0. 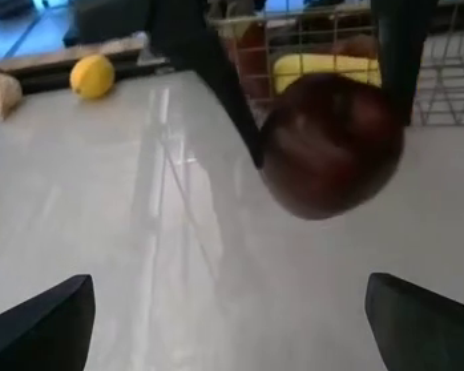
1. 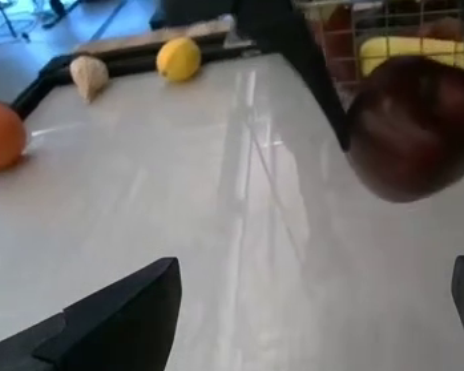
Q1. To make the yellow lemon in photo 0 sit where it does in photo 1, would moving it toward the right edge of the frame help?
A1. yes

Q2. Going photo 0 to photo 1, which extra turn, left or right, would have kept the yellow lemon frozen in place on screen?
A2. right

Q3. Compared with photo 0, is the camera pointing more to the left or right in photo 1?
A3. left

